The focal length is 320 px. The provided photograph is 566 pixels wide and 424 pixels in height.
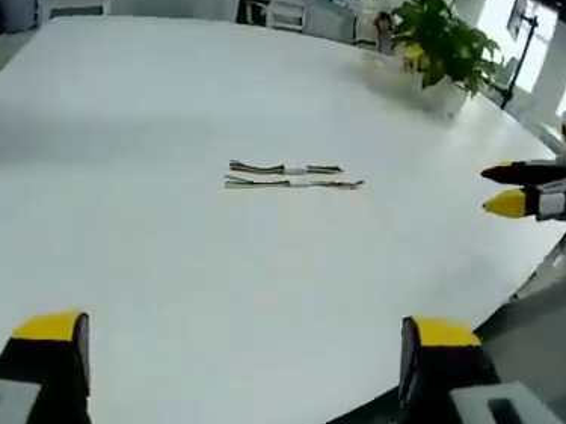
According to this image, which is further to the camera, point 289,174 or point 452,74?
point 452,74

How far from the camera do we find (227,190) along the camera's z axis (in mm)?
339

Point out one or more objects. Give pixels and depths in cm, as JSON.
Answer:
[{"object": "potted green plant", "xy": [446, 47], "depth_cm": 68.9}, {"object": "white table", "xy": [148, 249], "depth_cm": 25.5}]

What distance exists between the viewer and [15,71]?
0.404 meters

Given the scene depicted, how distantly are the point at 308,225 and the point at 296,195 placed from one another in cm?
4.8

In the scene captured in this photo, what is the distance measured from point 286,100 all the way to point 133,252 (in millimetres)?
428

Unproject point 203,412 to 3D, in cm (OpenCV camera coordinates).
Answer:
(-4.8, 13.4, 17.4)

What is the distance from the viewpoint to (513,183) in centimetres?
31.8

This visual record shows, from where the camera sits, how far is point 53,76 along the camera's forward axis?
0.422m

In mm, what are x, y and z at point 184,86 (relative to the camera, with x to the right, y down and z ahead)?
(-171, -218, 509)

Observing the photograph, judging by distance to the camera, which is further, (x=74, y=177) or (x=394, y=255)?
(x=394, y=255)

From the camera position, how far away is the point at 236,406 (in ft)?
0.605

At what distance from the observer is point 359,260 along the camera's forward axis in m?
0.320

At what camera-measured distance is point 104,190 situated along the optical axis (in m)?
0.284

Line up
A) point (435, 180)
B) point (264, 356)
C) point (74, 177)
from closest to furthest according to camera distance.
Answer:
point (264, 356), point (74, 177), point (435, 180)

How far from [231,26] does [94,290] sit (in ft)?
3.546

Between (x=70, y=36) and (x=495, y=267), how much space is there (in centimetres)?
101.8

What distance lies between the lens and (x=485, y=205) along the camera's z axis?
0.340 m
